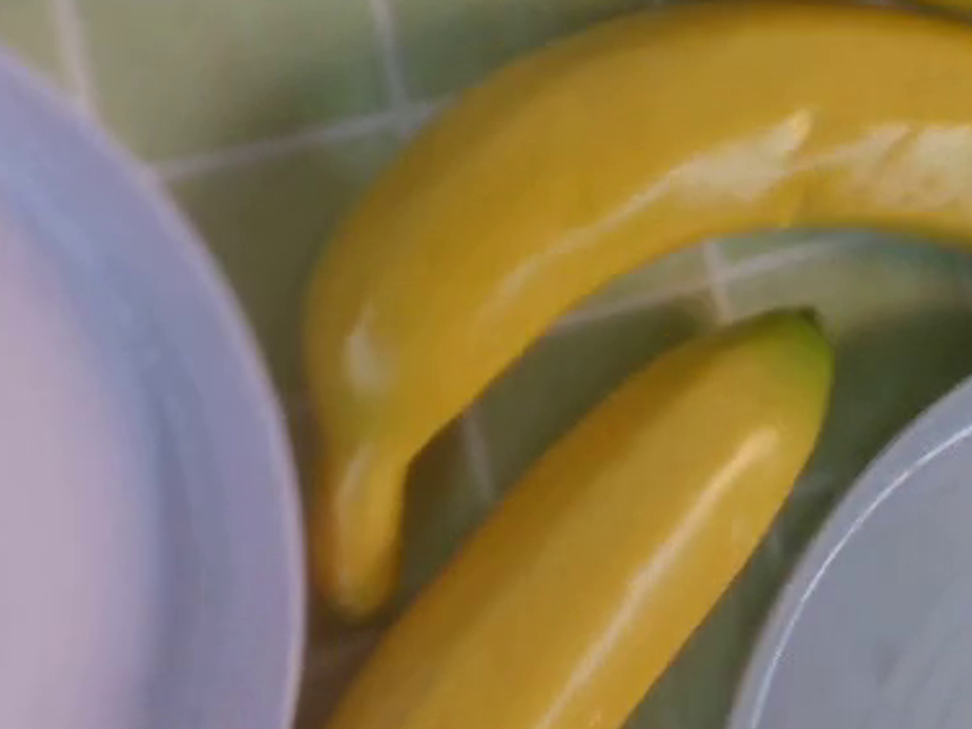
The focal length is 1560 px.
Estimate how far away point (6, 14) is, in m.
0.23
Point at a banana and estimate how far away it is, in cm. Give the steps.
Position in the image: (497, 691)
Edge pixels: (465, 547), (649, 681)
Span in the image = √((649 − 465)² + (681 − 547)²) = 228 px
True span ≈ 3.3 cm
Distance from the camera = focal length × true span ÷ span in the image = 1560 × 3.3 ÷ 228 = 22.6 cm
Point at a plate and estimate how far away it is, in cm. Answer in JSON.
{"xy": [14, 549], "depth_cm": 23.1}
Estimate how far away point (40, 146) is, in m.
0.22
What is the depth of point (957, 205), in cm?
24.6
